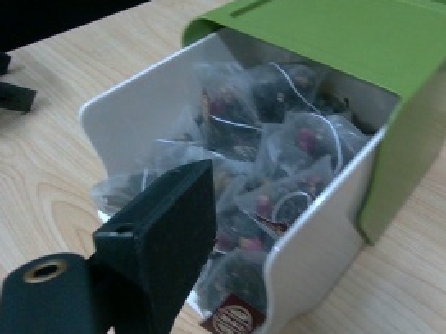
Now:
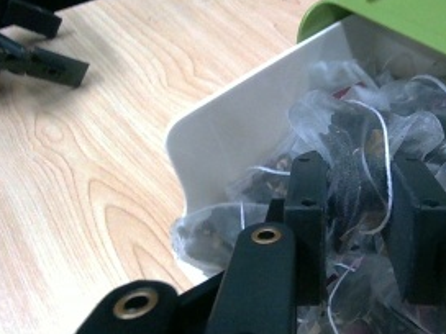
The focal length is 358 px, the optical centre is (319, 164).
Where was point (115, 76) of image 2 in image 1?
[62, 100]
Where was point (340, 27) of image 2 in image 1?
[216, 36]
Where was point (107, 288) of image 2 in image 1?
hidden
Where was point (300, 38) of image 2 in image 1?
[183, 46]
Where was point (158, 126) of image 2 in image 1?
hidden
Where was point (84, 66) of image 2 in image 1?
[32, 93]
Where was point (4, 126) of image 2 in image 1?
out of view
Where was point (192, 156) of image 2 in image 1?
[105, 134]
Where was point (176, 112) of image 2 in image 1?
hidden
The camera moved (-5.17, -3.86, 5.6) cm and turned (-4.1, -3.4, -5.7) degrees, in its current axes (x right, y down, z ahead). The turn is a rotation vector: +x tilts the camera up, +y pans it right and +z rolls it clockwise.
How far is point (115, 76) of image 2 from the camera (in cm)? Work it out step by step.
Same point in image 1: (62, 100)
Lens distortion: small
With the camera's turn undone = (62, 100) rotated by (4.1, 3.4, 5.7) degrees = (97, 52)
Parallax in y = 52 - 76 = -24 px
Pixels from centre = 52 - 164 = -112 px
Depth = (focal length * move down - pixels from centre * move ahead) / parallax = (358 * (-3.86) - (-112) * 5.6) / (-24) = (-1381.88 - (-627.2)) / (-24) = -754.68 / (-24) = 31.4 cm
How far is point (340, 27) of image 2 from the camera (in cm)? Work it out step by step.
Same point in image 1: (216, 36)
Lens distortion: small
With the camera's turn undone = (216, 36) rotated by (4.1, 3.4, 5.7) degrees = (251, 0)
Parallax in x = 251 - 340 = -89 px
Pixels from centre = 251 - 319 = -68 px
Depth = (focal length * move right - pixels from centre * move ahead) / parallax = (358 * (-5.17) - (-68) * 5.6) / (-89) = (-1850.86 - (-380.8)) / (-89) = -1470.06 / (-89) = 16.5 cm
